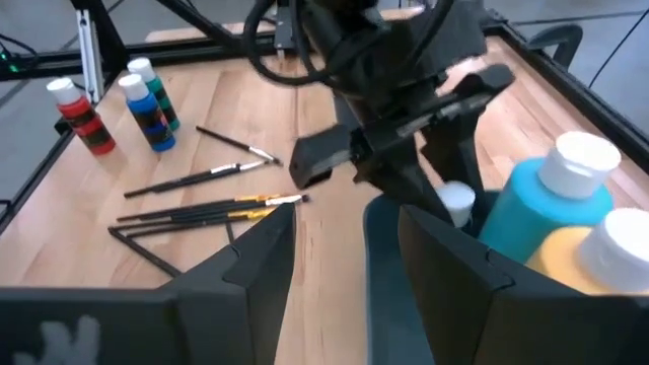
- Q: Based on the wrist camera image, which vertical direction must the end effector shift to point directly at the small blue bottle at pixel column 140, row 99?
- up
- Where is the red bottle at pixel column 75, row 107 vertically relative to where my hand is pointing, in the wrist camera image?
- up by 0.3 centimetres
- How far above or below the gripper's pointing line is the teal bottle at pixel column 140, row 67 in the wrist camera image?
- up by 4.9 centimetres
- how far sideways is the teal bottle at pixel column 140, row 67 from the tool tip
- left by 23.6 centimetres
